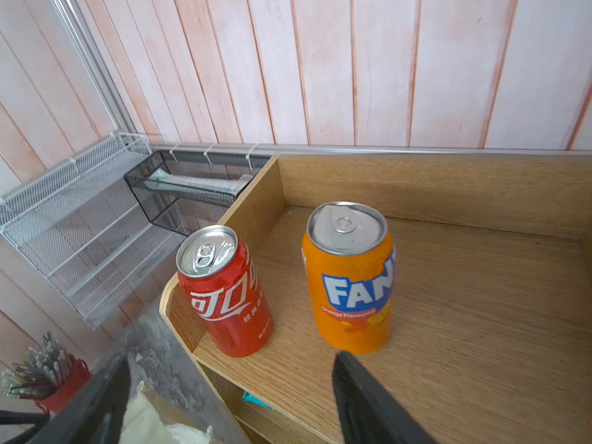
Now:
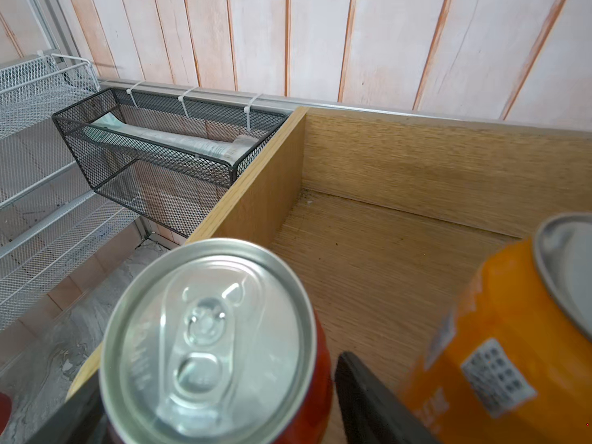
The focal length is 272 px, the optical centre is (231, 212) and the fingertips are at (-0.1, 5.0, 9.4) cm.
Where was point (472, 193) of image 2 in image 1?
[380, 195]
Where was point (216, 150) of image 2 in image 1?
[228, 186]
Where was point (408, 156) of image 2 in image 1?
[339, 177]
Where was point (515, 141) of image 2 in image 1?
[388, 163]
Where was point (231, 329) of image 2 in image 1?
[213, 249]
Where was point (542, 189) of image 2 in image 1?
[413, 188]
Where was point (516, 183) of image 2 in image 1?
[399, 186]
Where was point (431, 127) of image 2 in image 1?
[345, 160]
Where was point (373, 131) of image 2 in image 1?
[316, 165]
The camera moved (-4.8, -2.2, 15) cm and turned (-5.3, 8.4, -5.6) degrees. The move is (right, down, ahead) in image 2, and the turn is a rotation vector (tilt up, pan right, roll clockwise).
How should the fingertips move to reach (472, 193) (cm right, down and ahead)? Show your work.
In image 1: (380, 195)
Lens distortion: small
Corrected for the turn = (380, 195) rotated by (5.3, -8.4, 5.6) degrees = (335, 183)
Disparity in x = 335 − 472 = -137 px
Pixels from centre = 335 − 231 = 104 px
Depth = (focal length × move right − pixels from centre × move ahead) / disparity = (272 × (-4.8) − 104 × 15) / (-137) = (-1305.6 − 1560) / (-137) = -2865.6 / (-137) = 20.9 cm
Right of the camera ≈ 18.7 cm
Down from the camera ≈ -1.3 cm
From the fingertips = (right, down, depth) − fingertips = (18.7, -1.3, 20.9) − (-0.1, 5.0, 9.4) = (18.8, -6.3, 11.5) cm
Between the fingers? no
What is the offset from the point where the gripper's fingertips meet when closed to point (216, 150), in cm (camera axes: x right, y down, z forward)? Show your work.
In image 1: (228, 186)
Lens distortion: small
Corrected for the turn = (228, 186) rotated by (5.3, -8.4, 5.6) degrees = (191, 158)
Disparity in x = 191 − 216 = -25 px
Pixels from centre = 191 − 231 = -40 px
Depth = (focal length × move right − pixels from centre × move ahead) / disparity = (272 × (-4.8) − (-40) × 15) / (-25) = (-1305.6 − (-600)) / (-25) = -705.6 / (-25) = 28.2 cm
Right of the camera ≈ -1.5 cm
Down from the camera ≈ -6.1 cm
From the fingertips = (right, down, depth) − fingertips = (-1.5, -6.1, 28.2) − (-0.1, 5.0, 9.4) = (-1.4, -11.1, 18.8) cm
Between the fingers? no
